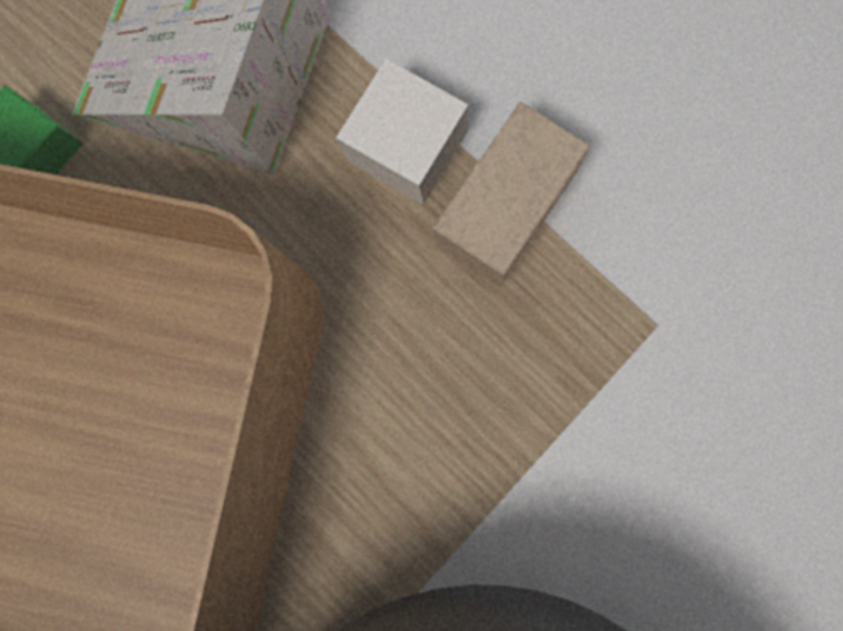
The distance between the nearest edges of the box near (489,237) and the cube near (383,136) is 1.6 centimetres.
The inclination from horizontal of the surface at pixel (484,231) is 0°.
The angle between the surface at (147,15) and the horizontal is 43°.
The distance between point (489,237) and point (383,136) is 6.7 centimetres.
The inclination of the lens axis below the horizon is 84°.
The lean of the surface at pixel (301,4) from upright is 0°.
